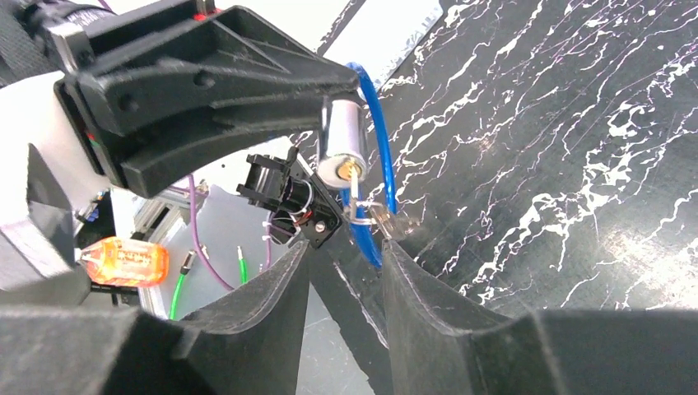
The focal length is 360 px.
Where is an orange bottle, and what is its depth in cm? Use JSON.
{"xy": [124, 262], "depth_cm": 79.2}
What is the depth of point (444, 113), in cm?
53.5
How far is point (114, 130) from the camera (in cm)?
14.4
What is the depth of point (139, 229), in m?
0.98
